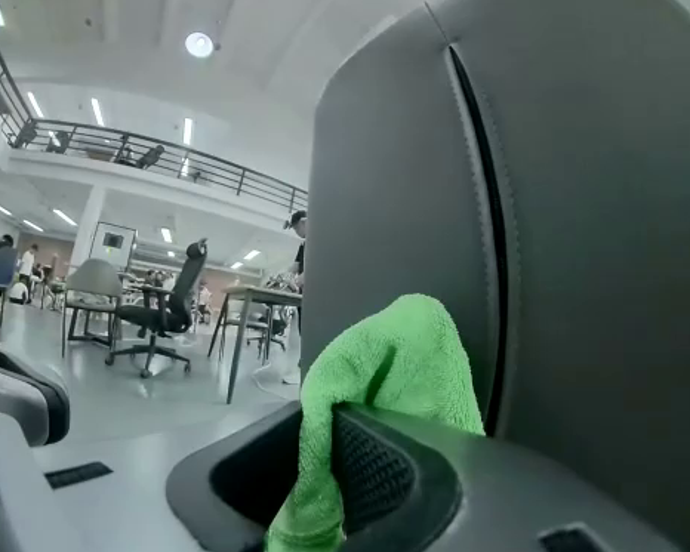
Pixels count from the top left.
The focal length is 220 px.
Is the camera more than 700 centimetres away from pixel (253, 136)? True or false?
False.

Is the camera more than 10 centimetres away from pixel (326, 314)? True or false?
True.

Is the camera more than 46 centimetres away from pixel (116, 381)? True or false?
True.

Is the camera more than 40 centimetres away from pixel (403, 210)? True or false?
False.

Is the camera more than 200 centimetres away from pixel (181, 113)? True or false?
True.

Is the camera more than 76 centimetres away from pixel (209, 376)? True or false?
True.

